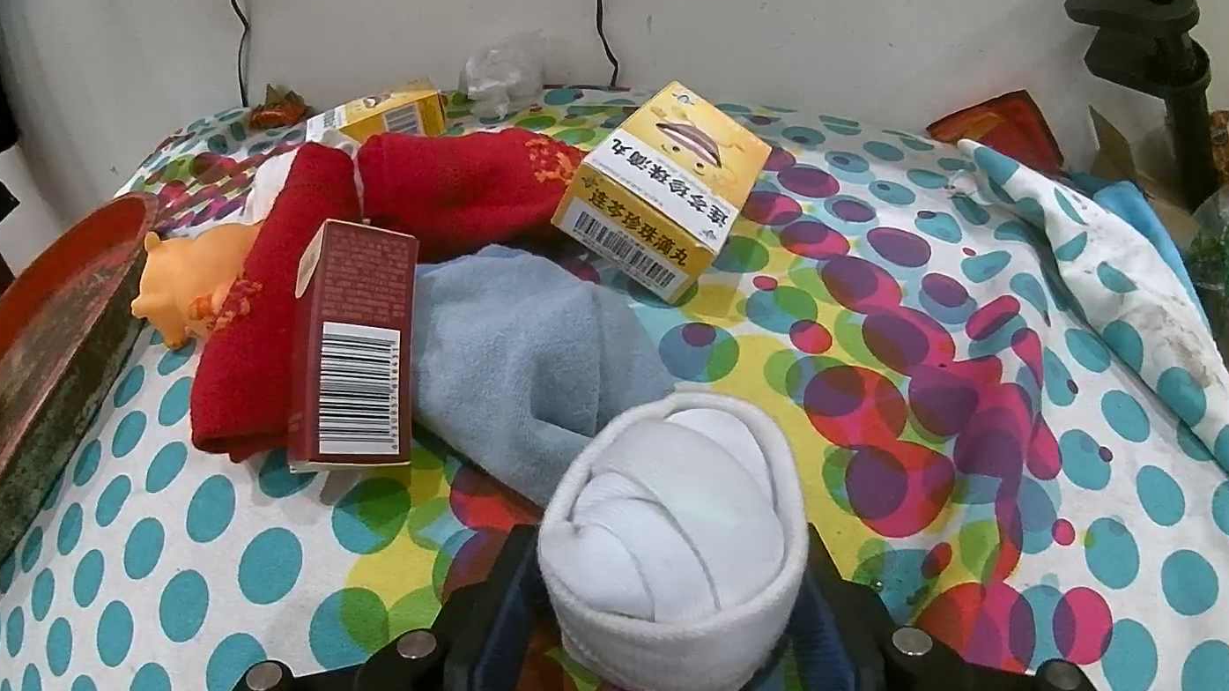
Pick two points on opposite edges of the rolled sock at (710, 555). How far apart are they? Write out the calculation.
Physical span ≈ 4.5 cm
Edges: (552, 496), (799, 588)
Apparent span = √((799 − 552)² + (588 − 496)²) = 264 px
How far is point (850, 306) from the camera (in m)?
0.180
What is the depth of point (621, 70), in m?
0.301
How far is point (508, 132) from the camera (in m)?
0.189
